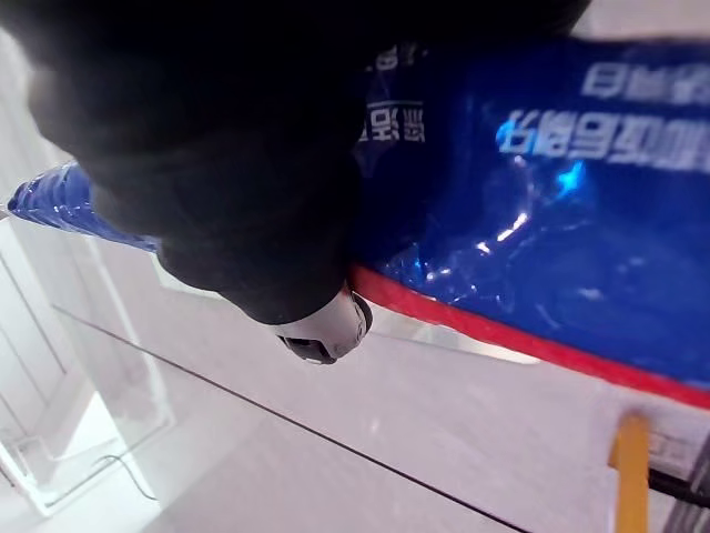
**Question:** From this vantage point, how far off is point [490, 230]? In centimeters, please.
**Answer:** 7.0 cm

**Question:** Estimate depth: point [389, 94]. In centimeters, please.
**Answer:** 7.0 cm

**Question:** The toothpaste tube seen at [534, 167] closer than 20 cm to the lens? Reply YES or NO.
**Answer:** YES

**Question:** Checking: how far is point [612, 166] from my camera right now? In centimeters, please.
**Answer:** 6.1 cm

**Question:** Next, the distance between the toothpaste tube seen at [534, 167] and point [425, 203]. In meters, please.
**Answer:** 0.023 m

